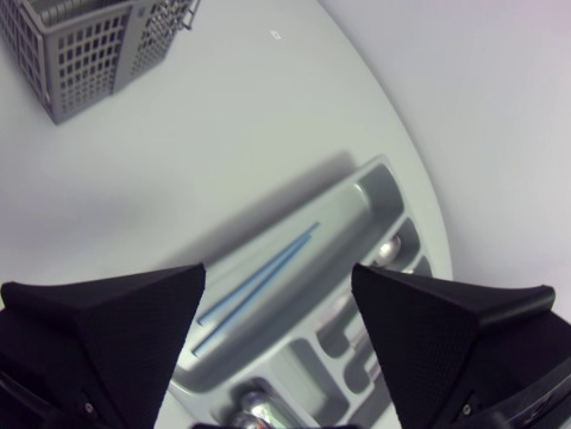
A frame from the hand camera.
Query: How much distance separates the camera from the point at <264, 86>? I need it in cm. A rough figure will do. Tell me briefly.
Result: Close to 33 cm.
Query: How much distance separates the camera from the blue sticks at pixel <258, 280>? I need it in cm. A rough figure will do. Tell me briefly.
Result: Close to 26 cm.
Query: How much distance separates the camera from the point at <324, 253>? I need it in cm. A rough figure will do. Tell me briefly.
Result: Close to 32 cm.
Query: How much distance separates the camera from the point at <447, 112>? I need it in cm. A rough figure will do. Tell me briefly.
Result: Close to 49 cm.
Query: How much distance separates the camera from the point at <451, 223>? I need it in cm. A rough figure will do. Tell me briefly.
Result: Close to 61 cm.
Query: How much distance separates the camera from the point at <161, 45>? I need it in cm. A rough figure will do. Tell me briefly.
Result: Close to 21 cm.
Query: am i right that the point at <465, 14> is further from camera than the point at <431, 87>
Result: No
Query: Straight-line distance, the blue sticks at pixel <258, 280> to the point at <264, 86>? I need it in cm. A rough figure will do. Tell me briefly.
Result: roughly 24 cm
